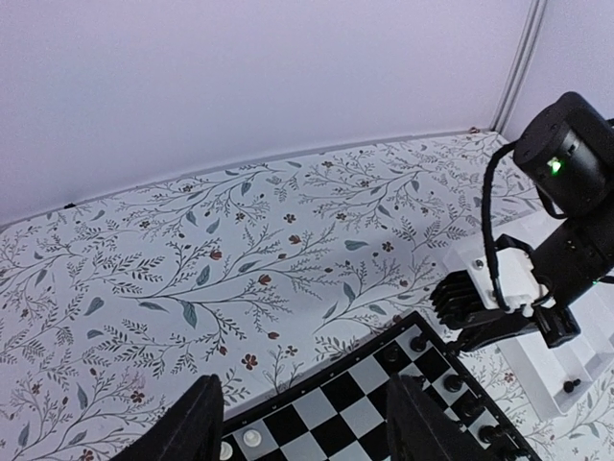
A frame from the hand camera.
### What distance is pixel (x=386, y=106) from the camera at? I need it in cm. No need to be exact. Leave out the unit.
60

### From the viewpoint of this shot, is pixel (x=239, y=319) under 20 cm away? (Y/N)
N

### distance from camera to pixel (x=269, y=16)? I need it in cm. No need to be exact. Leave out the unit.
41

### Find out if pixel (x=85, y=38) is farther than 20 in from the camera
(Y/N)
N

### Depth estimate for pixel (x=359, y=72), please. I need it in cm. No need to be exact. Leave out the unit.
53

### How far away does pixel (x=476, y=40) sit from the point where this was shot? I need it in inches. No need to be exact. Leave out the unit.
22

